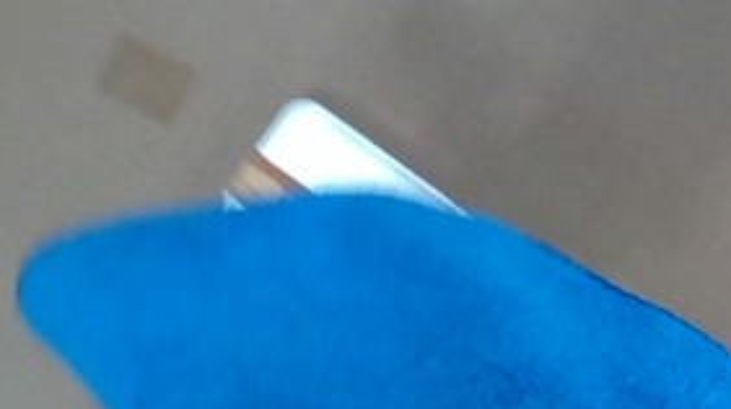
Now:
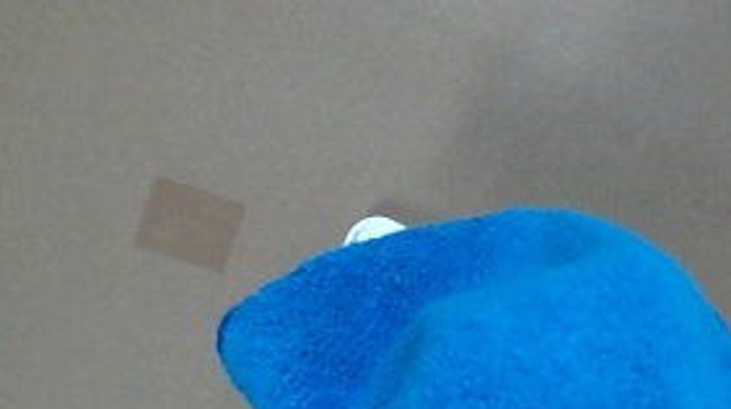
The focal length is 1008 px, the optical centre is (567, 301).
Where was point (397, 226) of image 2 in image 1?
[326, 113]
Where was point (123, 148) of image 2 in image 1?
[95, 4]
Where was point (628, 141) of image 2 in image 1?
[525, 76]
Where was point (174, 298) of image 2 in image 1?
[125, 141]
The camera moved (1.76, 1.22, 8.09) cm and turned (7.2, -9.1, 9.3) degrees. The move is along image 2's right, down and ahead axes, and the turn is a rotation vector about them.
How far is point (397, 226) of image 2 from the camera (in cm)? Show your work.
In image 1: (326, 113)
Lens distortion: small
Without the rotation = (326, 113) rotated by (-7.2, 9.1, -9.3) degrees = (476, 272)
Parallax in x = 476 - 397 = 79 px
Pixels from centre = 476 - 567 = -91 px
Depth = (focal length * move right - pixels from centre * move ahead) / parallax = (1008 * 1.76 - (-91) * 8.09) / 79 = (1774.08 - (-736.19)) / 79 = 2510.27 / 79 = 31.8 cm
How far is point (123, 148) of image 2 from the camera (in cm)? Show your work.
In image 1: (95, 4)
Lens distortion: small
Without the rotation = (95, 4) rotated by (-7.2, 9.1, -9.3) degrees = (258, 211)
Parallax in x = 258 - 123 = 135 px
Pixels from centre = 258 - 567 = -309 px
Depth = (focal length * move right - pixels from centre * move ahead) / parallax = (1008 * 1.76 - (-309) * 8.09) / 135 = (1774.08 - (-2499.81)) / 135 = 4273.89 / 135 = 31.7 cm
